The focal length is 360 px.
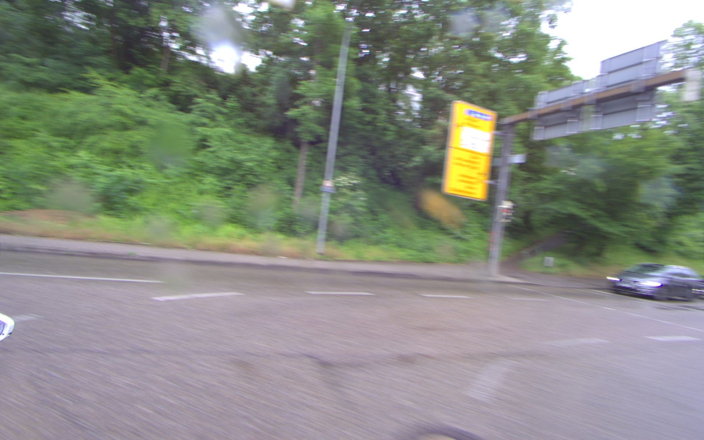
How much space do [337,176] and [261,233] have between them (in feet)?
17.6

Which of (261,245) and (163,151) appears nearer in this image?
(261,245)

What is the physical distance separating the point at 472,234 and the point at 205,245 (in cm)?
1553

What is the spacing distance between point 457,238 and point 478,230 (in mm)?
2858

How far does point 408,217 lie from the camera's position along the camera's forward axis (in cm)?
2131

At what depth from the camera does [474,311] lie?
7.55 m

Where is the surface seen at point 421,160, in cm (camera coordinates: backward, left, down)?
(-1741, -329, -319)

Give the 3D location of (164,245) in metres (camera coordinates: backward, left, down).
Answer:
(-11.23, 5.87, 0.46)

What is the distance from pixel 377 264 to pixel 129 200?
392 inches

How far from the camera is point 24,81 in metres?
19.3

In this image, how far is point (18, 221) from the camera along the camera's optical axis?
10743mm

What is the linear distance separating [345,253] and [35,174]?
11.6 meters

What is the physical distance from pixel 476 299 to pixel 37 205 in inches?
576

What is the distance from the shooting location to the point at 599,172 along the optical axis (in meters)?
20.1

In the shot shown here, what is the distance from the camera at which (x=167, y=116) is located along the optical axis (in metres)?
16.1

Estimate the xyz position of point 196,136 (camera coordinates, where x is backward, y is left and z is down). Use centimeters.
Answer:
(-1863, 810, -464)

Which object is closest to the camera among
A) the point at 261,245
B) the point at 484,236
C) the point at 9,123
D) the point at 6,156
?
the point at 261,245

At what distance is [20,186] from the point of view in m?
12.4

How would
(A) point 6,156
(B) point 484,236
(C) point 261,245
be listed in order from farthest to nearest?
1. (B) point 484,236
2. (A) point 6,156
3. (C) point 261,245

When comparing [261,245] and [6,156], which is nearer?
[261,245]

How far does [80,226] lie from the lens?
11194mm

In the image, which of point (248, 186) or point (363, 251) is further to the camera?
point (248, 186)

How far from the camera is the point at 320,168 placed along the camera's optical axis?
2143 cm
